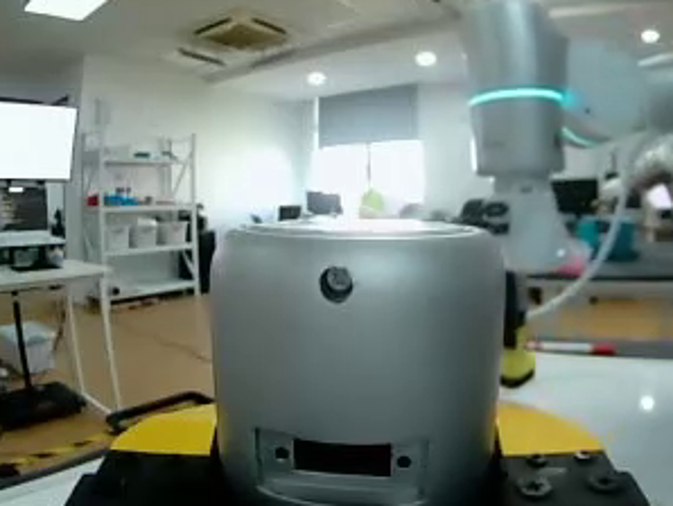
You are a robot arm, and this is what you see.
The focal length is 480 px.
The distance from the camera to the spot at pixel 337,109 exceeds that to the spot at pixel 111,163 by one hundred twenty centimetres.
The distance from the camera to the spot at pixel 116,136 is four hundred fifty-eight centimetres.
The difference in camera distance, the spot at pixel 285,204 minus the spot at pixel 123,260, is one hundred sixty-three centimetres.
